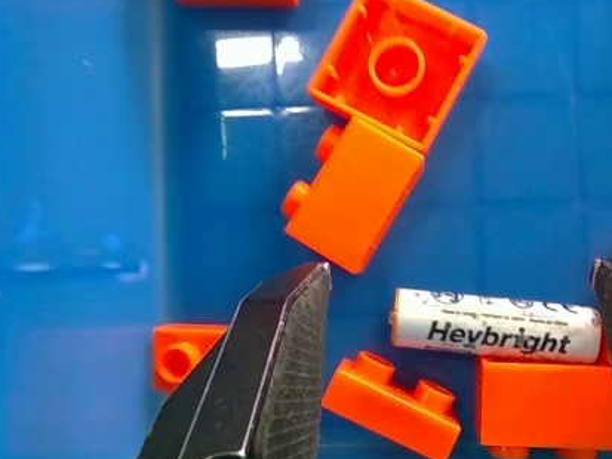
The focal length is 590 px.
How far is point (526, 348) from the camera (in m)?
0.134
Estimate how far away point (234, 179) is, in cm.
14.9
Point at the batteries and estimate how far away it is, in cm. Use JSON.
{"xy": [498, 326], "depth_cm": 13.4}
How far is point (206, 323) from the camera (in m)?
0.147
